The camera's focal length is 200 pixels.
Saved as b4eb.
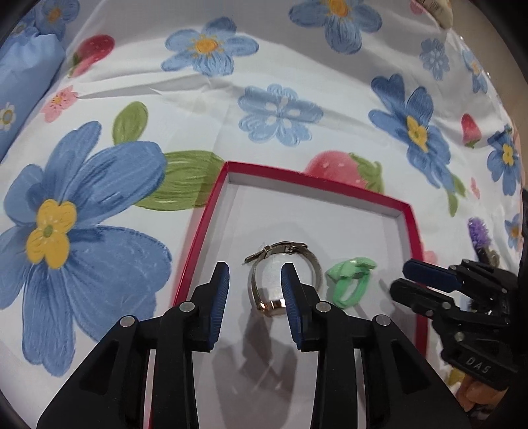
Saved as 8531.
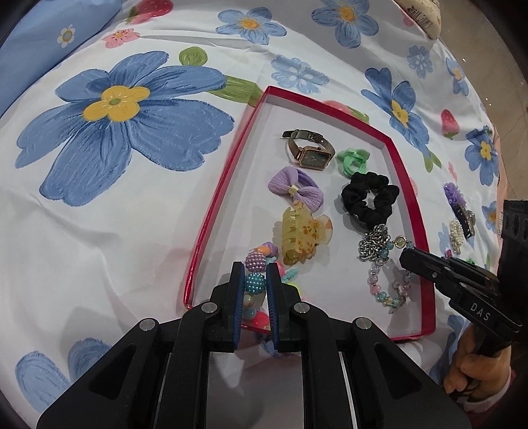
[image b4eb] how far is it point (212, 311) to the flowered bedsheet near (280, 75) About 30.7 centimetres
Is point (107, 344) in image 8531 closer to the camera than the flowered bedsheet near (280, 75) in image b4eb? Yes
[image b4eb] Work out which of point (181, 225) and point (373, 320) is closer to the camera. Point (373, 320)
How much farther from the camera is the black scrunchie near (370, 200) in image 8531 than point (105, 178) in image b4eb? 3.3 centimetres
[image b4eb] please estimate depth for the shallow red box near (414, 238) About 16.8 centimetres
